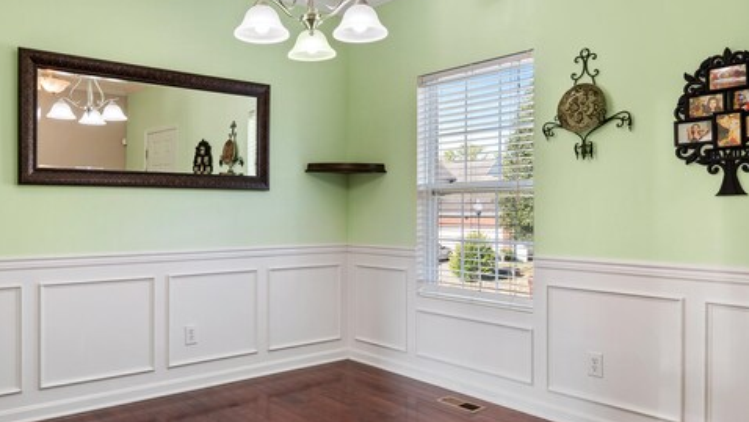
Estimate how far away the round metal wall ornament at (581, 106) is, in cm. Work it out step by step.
Edge pixels: (581, 83), (581, 136)
True size ≈ 27.9 cm
Size in the image = 136 − 83 = 53 px
Focal length ≈ 620 px
Depth = focal length × true size ÷ size in the image = 620 × 27.9 ÷ 53 = 326.4 cm
